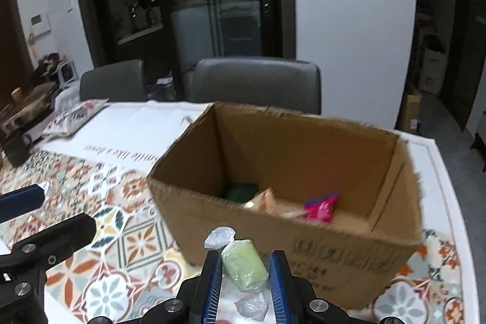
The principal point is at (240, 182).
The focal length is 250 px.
Along the camera axes (x right, y down, z forward), how far is the pale green snack from the camera in each direction? Give signed values in meters. Answer: [-0.001, 0.035, 0.119]
